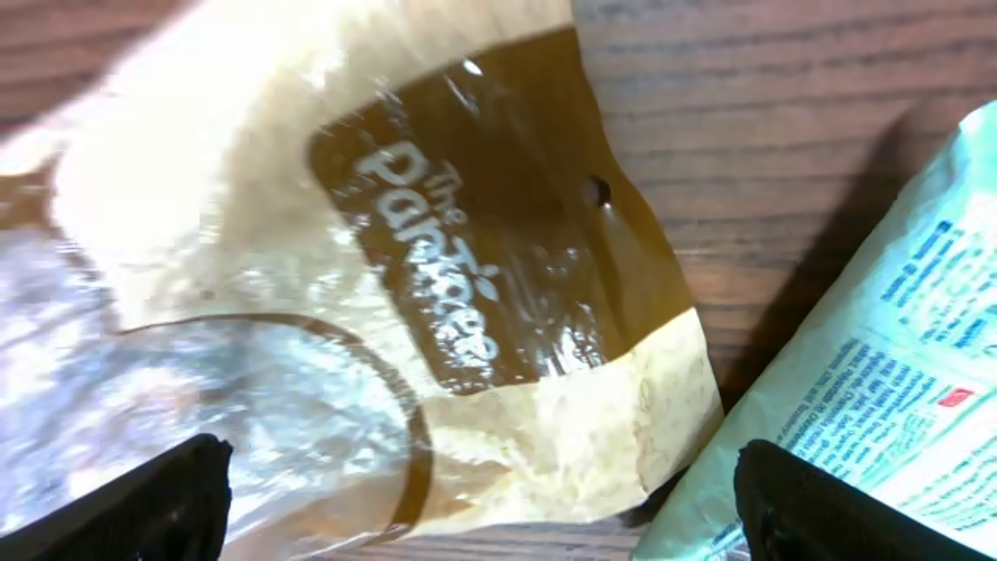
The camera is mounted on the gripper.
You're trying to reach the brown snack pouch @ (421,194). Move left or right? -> Left.
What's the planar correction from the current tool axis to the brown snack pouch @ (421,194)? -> 15 mm left, 44 mm up.
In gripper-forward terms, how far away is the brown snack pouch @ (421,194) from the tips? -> 30 mm.
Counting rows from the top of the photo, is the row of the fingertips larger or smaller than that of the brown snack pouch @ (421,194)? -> Larger.
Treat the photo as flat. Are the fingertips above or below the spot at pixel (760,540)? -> Above.
